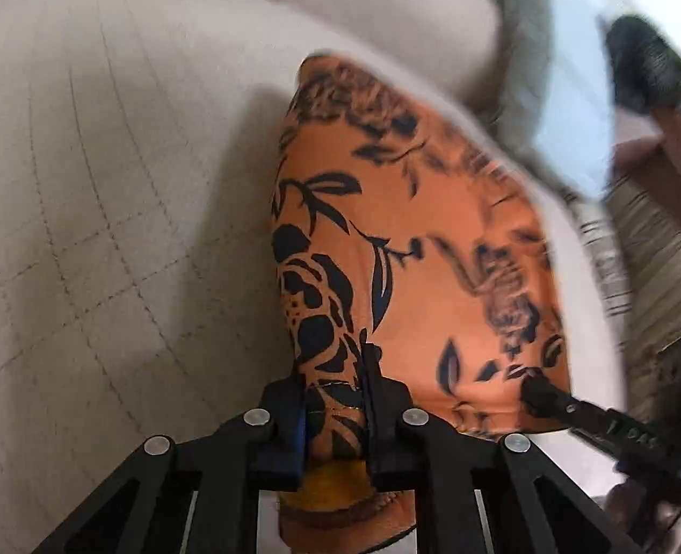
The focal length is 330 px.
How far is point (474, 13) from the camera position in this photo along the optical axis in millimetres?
425

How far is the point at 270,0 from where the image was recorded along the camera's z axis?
37.5cm

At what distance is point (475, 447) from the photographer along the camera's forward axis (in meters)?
0.07

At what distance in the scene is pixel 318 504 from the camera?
0.08 metres

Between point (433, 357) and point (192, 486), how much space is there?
0.12 metres

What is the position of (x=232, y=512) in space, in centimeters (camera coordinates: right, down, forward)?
(-2.0, 4.4, 4.8)

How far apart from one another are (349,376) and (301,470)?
0.118ft

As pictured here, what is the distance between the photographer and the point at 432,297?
165 millimetres

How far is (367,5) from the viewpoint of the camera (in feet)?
1.27

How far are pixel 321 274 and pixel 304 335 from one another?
25 mm

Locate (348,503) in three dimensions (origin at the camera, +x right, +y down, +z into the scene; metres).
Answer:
(0.003, 0.066, 0.080)

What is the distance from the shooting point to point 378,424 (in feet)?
0.26

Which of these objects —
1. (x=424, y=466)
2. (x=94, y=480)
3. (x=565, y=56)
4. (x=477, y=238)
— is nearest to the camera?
(x=424, y=466)

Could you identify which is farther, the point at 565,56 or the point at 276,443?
the point at 565,56

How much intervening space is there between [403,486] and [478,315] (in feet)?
0.43

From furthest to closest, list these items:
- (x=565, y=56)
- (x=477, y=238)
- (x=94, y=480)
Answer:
(x=565, y=56), (x=477, y=238), (x=94, y=480)

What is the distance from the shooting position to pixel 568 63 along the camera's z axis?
0.38m

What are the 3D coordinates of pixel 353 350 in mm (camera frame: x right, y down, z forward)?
(4, 24, 106)

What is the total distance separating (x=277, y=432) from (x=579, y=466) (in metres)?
0.36

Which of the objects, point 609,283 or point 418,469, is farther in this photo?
point 609,283

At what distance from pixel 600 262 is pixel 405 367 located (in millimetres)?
610

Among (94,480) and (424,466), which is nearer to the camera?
(424,466)

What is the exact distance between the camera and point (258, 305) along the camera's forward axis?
0.18 meters
